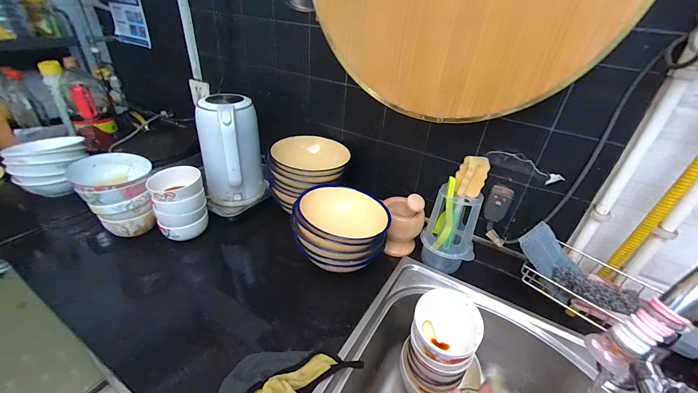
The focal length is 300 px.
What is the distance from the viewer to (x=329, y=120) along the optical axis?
2.584ft

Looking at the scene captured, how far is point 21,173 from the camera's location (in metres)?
0.747

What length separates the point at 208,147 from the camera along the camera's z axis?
2.536ft

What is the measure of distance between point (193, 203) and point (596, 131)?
31.18 inches

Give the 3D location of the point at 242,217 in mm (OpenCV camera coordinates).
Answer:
(-274, 55, 785)

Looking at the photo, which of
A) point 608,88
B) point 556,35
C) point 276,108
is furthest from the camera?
point 276,108

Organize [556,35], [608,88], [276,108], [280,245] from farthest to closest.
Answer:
[280,245]
[276,108]
[608,88]
[556,35]

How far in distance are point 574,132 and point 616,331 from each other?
1.169ft

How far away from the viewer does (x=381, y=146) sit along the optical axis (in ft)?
2.377

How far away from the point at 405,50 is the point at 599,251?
0.521 m

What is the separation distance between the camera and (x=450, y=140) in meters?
0.672

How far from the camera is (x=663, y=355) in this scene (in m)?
0.438

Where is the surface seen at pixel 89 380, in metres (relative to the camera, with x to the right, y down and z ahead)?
(-0.824, 0.584, 0.968)

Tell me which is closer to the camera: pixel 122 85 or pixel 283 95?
pixel 283 95

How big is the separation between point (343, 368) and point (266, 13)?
2.634ft

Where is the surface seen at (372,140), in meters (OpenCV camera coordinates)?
(0.058, -0.134, 0.735)

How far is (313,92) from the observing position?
0.784 meters

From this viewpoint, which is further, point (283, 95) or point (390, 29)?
point (283, 95)

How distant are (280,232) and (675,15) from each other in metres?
0.871

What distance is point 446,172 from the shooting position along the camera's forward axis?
0.698m

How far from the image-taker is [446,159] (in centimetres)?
69.0

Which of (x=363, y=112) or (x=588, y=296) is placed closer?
(x=588, y=296)

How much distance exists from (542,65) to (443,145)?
0.262m
